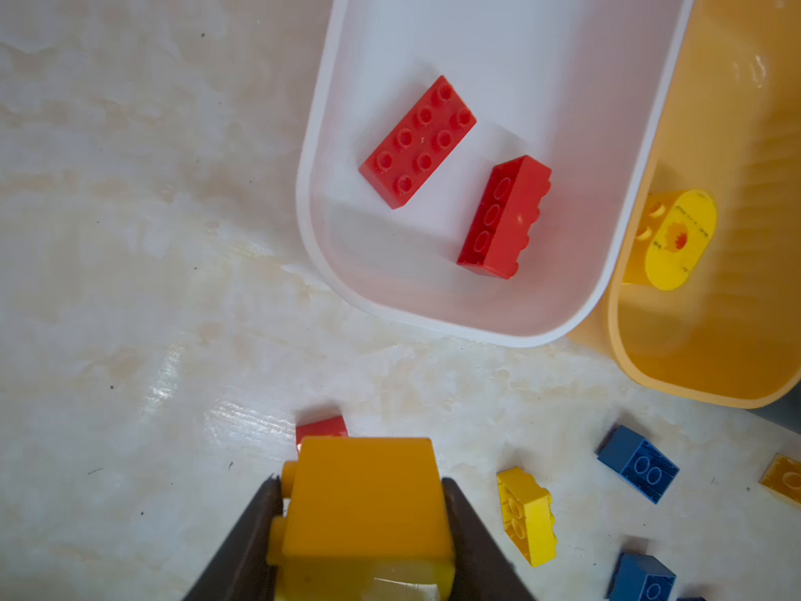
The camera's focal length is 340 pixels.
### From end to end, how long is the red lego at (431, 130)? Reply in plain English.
At full length, the red lego at (431, 130) measures close to 6.8 centimeters.

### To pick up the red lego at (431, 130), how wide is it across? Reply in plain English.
A gripper closing on the red lego at (431, 130) needs an opening of about 3.2 centimeters.

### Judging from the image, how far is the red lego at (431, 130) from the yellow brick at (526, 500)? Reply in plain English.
The red lego at (431, 130) and the yellow brick at (526, 500) are 23.1 centimeters apart.

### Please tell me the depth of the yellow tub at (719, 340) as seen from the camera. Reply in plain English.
The camera sees the yellow tub at (719, 340) at a depth of 24.9 centimeters.

